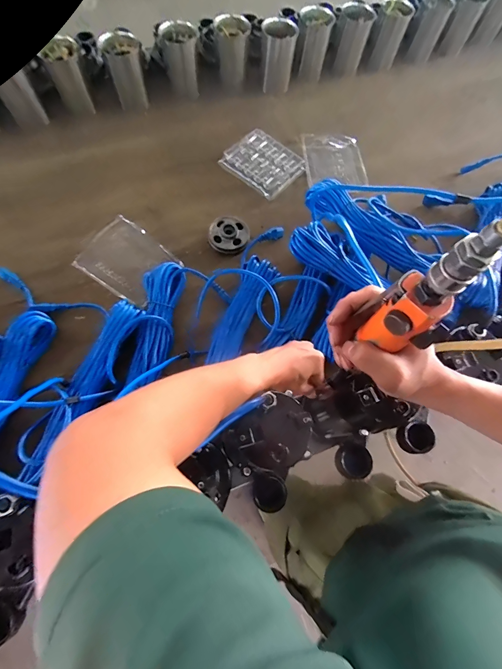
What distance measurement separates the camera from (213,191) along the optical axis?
760 millimetres

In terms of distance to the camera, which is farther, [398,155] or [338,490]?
[398,155]

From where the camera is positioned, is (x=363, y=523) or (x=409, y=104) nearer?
(x=363, y=523)

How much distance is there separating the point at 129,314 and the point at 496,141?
1.060 metres

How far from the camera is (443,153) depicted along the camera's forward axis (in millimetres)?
902

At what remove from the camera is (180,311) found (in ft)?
2.169

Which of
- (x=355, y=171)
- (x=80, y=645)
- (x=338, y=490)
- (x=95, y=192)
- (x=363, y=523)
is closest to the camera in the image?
(x=80, y=645)

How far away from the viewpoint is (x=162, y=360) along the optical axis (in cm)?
59.0

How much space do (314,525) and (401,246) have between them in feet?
1.761

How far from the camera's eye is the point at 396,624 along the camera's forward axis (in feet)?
0.585

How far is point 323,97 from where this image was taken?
3.117ft

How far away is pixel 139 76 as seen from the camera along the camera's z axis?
82.2 centimetres

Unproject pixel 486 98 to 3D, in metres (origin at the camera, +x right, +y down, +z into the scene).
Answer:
(0.813, -0.814, 1.113)

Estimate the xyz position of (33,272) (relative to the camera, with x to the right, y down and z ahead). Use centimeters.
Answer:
(-45.8, -13.1, 67.9)

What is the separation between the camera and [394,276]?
2.276 ft

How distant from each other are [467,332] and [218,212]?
556 mm

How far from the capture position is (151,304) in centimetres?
60.8

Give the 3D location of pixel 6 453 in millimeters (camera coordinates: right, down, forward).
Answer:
(-391, 191, 516)

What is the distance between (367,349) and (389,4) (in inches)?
47.49

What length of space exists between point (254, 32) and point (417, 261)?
0.803 meters

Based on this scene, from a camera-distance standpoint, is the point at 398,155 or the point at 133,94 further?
the point at 398,155

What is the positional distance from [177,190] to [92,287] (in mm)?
298

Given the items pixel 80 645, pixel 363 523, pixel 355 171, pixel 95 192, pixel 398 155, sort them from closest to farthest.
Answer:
pixel 80 645, pixel 363 523, pixel 95 192, pixel 355 171, pixel 398 155
